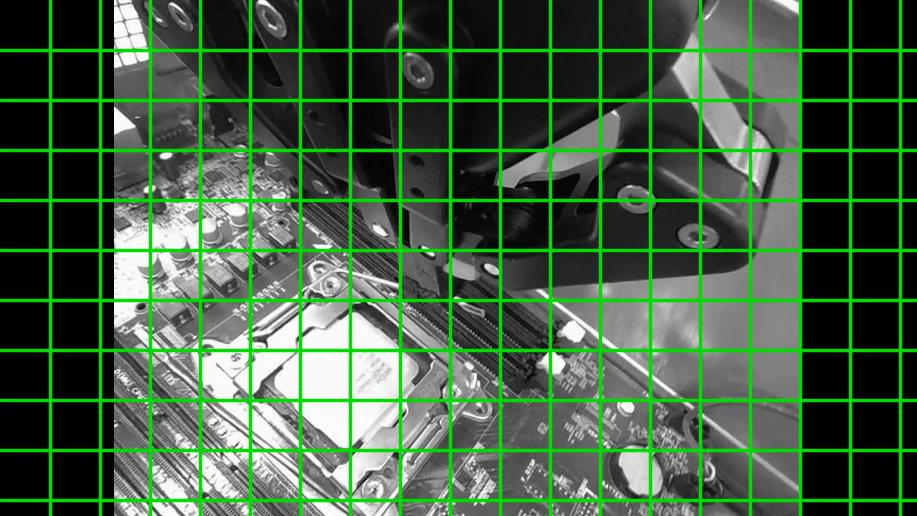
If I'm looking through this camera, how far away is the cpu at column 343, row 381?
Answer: roughly 16.1 cm
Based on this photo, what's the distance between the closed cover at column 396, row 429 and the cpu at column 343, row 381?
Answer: roughly 2.7 cm
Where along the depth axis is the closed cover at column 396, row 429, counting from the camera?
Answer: roughly 15.7 cm
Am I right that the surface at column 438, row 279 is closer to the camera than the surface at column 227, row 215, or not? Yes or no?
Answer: yes
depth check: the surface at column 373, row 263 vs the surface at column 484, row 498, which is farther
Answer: the surface at column 373, row 263
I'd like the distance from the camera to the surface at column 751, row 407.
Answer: roughly 17.7 cm
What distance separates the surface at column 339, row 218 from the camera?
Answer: roughly 21.5 cm
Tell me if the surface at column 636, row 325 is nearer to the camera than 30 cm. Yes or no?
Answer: yes
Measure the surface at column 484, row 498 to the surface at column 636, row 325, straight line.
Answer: roughly 9.7 cm
